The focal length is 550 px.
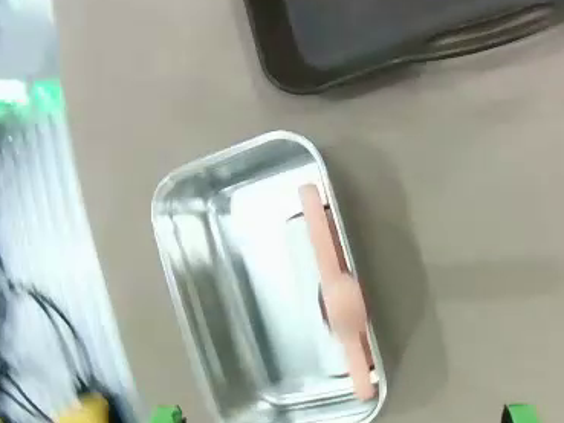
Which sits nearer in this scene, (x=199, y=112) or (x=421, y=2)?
(x=421, y=2)

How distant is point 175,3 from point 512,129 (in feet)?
0.915

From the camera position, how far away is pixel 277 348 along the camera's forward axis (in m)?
0.398

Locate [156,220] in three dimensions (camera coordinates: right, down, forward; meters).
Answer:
(-0.084, 0.005, 0.366)

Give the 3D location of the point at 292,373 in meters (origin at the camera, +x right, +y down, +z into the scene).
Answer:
(0.007, 0.118, 0.394)

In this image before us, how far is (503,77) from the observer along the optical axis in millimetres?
322

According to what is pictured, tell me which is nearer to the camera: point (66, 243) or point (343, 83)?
point (343, 83)

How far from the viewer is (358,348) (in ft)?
1.033

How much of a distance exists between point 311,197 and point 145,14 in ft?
0.777

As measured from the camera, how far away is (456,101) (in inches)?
13.23

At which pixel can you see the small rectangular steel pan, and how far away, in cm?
(265, 286), 40.1 cm

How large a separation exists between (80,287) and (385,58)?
1.687 feet

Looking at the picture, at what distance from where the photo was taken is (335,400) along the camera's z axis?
1.199 feet

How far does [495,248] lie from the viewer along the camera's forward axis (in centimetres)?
32.9

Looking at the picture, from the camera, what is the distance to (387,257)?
360mm

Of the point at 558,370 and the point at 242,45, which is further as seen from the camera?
the point at 242,45

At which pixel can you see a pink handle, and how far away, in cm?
[341,295], 31.0 cm

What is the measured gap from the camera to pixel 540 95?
0.312 m

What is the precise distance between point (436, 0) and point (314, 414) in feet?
0.945
